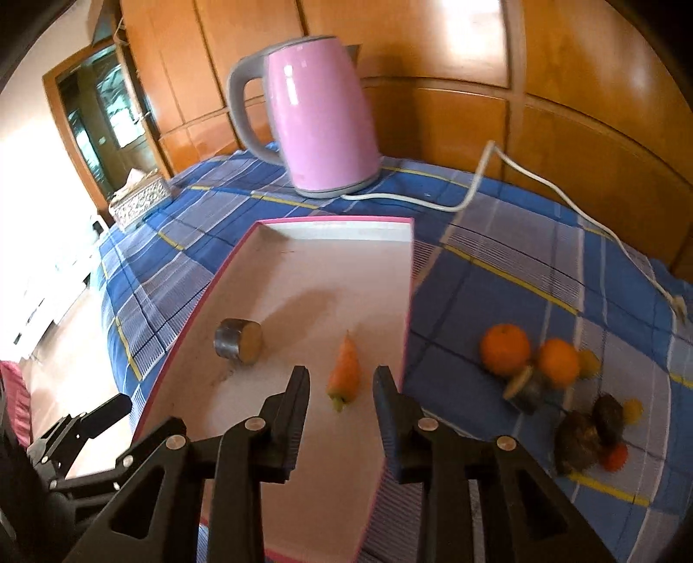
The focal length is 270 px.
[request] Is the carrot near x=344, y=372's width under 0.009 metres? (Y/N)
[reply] N
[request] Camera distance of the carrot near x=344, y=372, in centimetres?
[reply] About 18.3 centimetres
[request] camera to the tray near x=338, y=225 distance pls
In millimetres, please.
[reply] About 283 millimetres
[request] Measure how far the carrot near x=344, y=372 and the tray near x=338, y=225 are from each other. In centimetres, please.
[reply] About 16.7 centimetres
